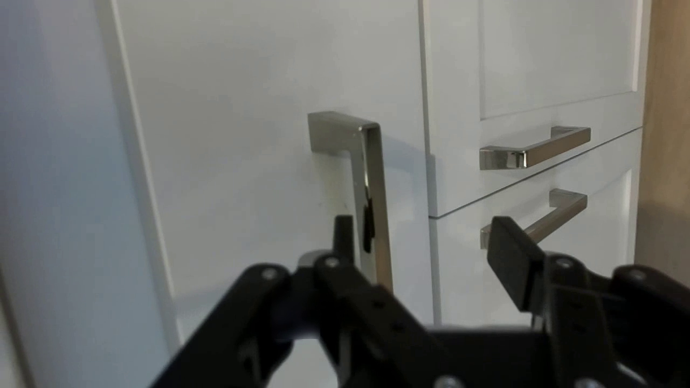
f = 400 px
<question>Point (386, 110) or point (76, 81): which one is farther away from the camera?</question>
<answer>Point (386, 110).</answer>
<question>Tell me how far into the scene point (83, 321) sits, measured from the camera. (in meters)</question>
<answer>About 0.124 metres.</answer>
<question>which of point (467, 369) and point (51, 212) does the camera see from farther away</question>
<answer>Point (51, 212).</answer>
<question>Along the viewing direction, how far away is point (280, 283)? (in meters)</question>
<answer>About 0.111 metres.</answer>
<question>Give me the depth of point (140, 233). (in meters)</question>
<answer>About 0.137 metres.</answer>
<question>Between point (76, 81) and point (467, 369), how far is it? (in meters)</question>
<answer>About 0.131 metres.</answer>
